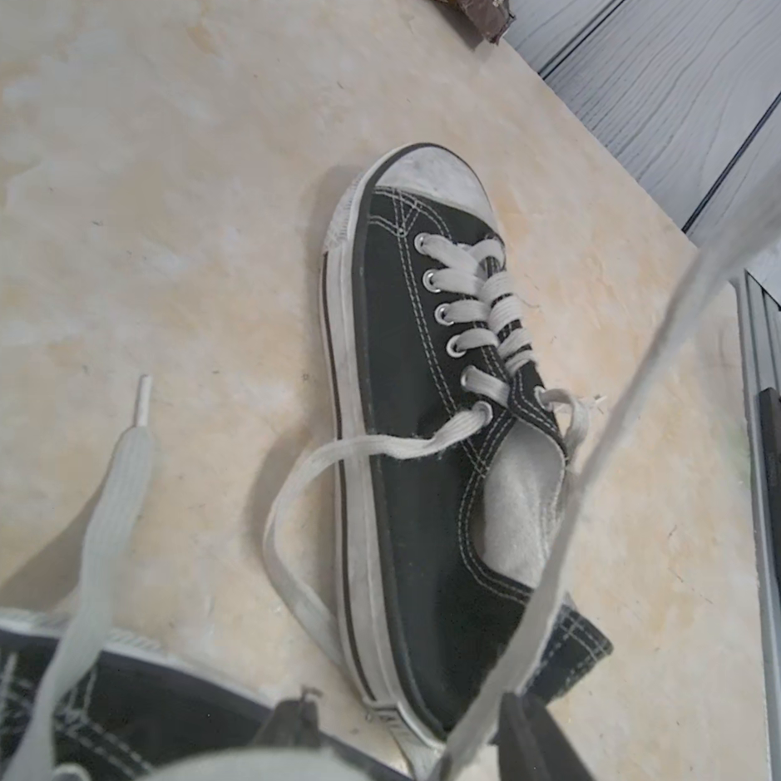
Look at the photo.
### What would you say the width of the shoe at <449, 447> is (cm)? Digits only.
8.1

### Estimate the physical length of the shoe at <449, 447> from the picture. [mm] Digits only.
214

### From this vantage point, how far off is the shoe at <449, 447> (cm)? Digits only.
20.0

